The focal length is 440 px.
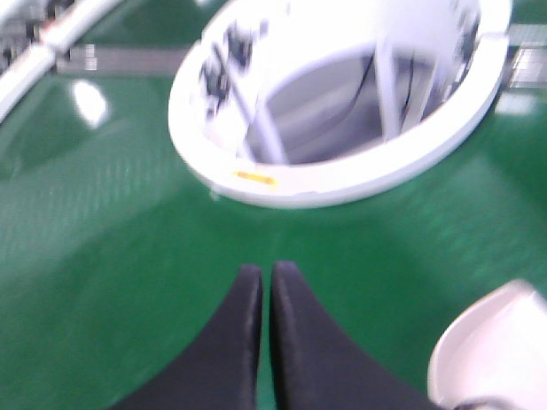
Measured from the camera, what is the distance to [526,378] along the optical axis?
16.67 inches

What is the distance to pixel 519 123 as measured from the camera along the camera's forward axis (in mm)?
595

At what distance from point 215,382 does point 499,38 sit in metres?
0.724

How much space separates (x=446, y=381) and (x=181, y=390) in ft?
1.398

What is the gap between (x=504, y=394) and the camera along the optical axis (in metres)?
0.422

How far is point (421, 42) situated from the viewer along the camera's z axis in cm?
94.6

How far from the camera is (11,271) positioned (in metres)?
0.716

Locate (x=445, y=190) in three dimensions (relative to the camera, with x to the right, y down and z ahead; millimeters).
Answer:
(220, -18, 566)

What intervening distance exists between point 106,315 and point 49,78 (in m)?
0.763

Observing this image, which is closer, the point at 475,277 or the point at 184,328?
the point at 475,277

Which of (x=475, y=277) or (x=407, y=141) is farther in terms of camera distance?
(x=407, y=141)

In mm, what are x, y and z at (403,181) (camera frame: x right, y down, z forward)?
(174, -31, 590)

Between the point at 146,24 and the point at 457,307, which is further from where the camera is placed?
the point at 146,24

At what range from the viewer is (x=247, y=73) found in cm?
99.0

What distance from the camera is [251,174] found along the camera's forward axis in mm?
632

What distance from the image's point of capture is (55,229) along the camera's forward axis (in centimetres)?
74.8

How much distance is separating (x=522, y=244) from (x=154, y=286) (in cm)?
46.1

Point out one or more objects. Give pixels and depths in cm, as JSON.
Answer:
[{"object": "wide glossy green conveyor belt", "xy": [109, 257], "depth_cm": 67.1}, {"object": "broad beige plastic dustpan", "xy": [498, 345], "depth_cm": 44.5}]
